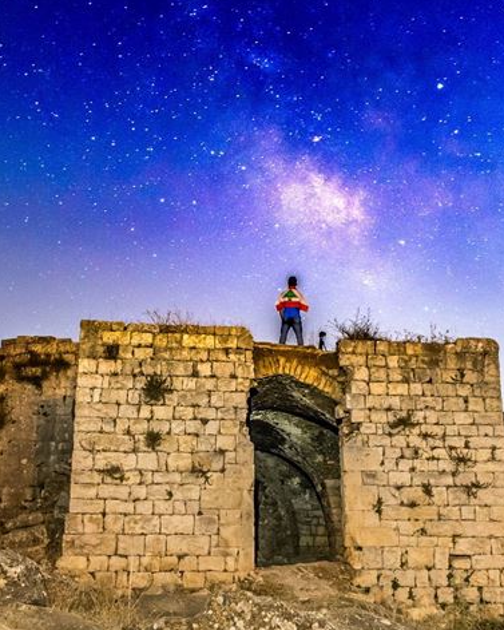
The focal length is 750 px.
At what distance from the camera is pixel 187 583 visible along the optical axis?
30.5 feet

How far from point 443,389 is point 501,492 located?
162cm

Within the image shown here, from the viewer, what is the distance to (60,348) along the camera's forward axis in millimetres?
12980

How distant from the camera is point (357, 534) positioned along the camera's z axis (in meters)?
9.84

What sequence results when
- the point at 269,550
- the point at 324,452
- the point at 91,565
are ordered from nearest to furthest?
the point at 91,565
the point at 324,452
the point at 269,550

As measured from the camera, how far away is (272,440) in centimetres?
1437

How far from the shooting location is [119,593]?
9.14 metres

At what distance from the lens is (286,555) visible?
52.9ft

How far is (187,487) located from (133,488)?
699 millimetres

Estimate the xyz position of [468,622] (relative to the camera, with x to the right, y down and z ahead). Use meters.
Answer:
(2.19, 3.12, 7.51)

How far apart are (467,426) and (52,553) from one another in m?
6.14

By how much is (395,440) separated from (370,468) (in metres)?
0.53

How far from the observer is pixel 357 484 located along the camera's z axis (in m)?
10.0

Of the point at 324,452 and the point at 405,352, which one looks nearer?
the point at 405,352

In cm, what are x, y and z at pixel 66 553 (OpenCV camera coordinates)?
(-232, 297, 940)

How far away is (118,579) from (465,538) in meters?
4.62

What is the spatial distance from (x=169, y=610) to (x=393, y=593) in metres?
3.05

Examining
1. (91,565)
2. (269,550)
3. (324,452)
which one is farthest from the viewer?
(269,550)

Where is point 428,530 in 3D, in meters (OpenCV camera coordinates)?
(2.38, 2.90, 10.00)

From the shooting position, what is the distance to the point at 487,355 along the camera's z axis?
10.9 metres

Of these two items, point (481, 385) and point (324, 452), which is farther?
point (324, 452)

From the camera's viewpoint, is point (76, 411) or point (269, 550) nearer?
point (76, 411)

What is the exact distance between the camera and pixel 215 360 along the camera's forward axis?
10.2 metres
